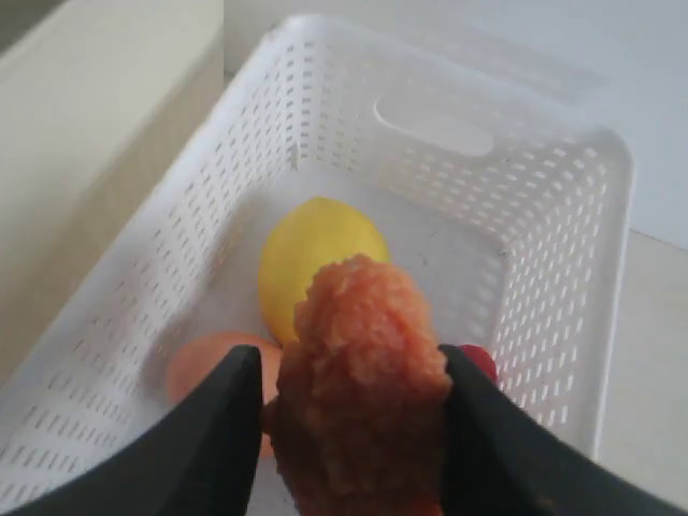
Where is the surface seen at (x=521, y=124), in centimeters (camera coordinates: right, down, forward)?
(7.4, -4.6, 21.9)

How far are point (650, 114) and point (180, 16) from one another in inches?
7.62

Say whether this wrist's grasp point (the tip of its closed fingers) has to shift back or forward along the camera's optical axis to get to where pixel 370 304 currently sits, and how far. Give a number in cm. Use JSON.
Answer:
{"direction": "back", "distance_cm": 2.0}

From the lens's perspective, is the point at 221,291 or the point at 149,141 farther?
the point at 221,291

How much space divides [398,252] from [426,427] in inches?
6.87

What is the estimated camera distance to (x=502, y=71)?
23.4cm

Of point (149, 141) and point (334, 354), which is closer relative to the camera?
point (334, 354)

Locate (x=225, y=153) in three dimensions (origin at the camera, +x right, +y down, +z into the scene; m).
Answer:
(-0.044, -0.031, 0.197)

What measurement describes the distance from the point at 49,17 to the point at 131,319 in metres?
0.10

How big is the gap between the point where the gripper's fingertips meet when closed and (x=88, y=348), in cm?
8.5

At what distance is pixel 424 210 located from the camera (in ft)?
0.92

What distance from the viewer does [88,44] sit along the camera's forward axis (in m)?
0.14

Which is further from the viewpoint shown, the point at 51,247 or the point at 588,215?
the point at 588,215

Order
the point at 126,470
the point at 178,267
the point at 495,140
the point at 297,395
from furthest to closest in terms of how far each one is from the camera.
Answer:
the point at 495,140
the point at 178,267
the point at 297,395
the point at 126,470

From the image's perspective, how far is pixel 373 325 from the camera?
0.10 m

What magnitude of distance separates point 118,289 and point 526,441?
12.7 cm

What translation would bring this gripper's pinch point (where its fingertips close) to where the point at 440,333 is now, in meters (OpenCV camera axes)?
(0.044, 0.012, 0.128)

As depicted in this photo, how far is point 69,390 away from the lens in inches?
6.15

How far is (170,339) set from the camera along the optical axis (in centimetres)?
22.2

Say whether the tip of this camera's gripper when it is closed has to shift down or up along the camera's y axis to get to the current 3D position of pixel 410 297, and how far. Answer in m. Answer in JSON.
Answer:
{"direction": "up", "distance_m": 0.021}

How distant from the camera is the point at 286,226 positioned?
8.54 inches

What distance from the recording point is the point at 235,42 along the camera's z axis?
280 millimetres

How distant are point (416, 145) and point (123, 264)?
0.472 ft

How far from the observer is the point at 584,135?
0.21 metres

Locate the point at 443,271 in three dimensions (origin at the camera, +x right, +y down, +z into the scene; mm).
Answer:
(50, 17, 264)

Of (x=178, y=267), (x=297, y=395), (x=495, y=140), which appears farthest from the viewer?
(x=495, y=140)

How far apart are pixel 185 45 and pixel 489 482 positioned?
0.604 feet
